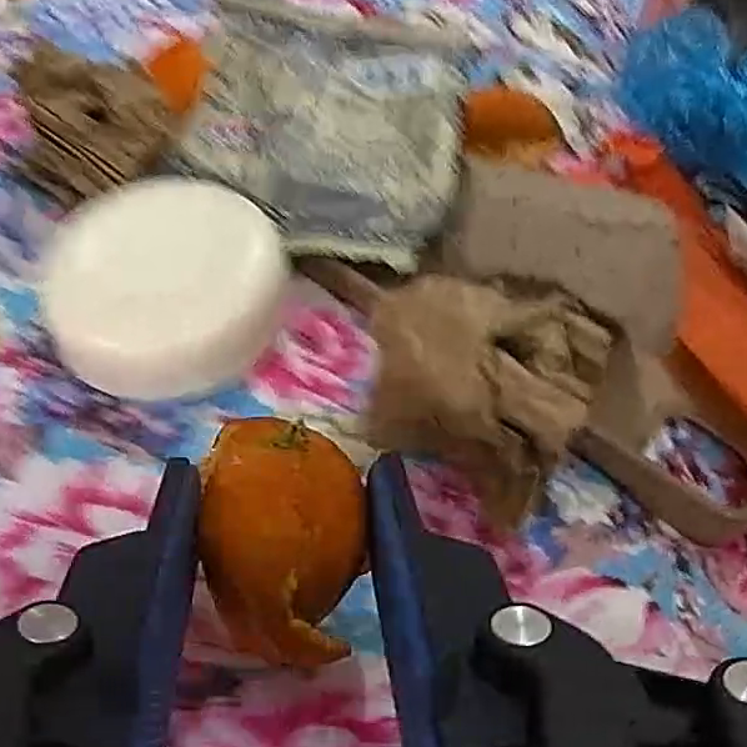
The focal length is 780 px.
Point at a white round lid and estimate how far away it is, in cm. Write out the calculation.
Position in the image: (166, 287)
Edge pixels: (47, 329), (284, 250)
Apparent size = √((284 - 47)² + (329 - 250)²) = 250 px
Real size ≈ 5.9 cm
Depth = focal length · real size / apparent size = 780 · 5.9 / 250 = 18.4 cm
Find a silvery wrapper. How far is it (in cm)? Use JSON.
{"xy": [332, 135], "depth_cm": 23.9}
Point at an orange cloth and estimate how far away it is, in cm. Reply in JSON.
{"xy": [745, 310], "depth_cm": 20.7}
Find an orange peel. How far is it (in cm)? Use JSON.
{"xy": [282, 535], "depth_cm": 10.4}
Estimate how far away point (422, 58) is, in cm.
26.8
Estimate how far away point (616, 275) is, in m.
0.168
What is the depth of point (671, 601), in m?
0.143
